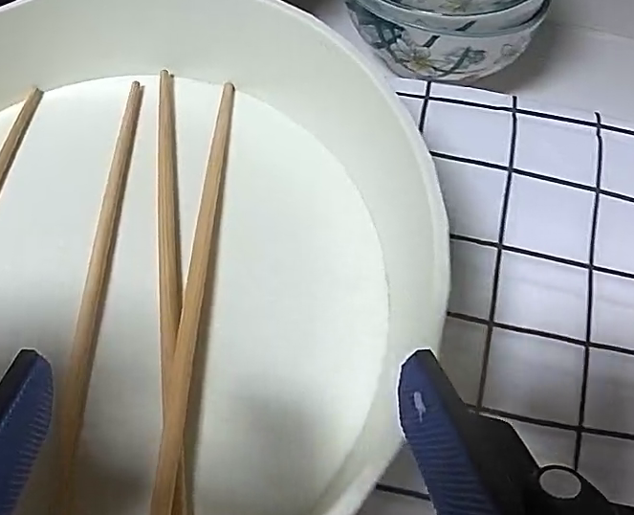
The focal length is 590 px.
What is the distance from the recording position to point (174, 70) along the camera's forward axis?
0.285 meters

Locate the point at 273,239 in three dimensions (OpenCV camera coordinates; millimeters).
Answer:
(-17, -7, 240)

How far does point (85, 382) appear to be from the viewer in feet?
0.679

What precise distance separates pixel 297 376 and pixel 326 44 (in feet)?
0.422

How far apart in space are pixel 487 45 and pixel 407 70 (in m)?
0.049

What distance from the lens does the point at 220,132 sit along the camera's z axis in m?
0.266

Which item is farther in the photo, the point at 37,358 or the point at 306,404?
the point at 306,404

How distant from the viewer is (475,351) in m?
0.239

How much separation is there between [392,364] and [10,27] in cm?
24.3

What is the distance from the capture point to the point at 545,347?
24.0cm

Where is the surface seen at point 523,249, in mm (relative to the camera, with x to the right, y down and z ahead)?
(97, -3, 263)

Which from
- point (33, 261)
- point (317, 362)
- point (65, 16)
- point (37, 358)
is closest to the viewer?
point (37, 358)

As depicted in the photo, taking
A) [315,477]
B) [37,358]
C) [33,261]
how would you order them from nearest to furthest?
[37,358] → [315,477] → [33,261]

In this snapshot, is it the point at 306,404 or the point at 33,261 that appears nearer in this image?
the point at 306,404

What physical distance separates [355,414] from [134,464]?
3.14 inches

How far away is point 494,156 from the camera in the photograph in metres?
0.276

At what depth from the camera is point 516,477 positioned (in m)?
0.082

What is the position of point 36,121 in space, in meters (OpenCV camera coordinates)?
(-0.146, -0.071, 0.279)

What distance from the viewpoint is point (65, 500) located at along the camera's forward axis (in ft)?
0.600

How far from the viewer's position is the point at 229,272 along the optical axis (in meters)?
0.232

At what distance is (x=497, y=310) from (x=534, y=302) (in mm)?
18

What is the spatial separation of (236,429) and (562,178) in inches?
7.53

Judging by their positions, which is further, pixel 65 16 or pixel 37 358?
pixel 65 16
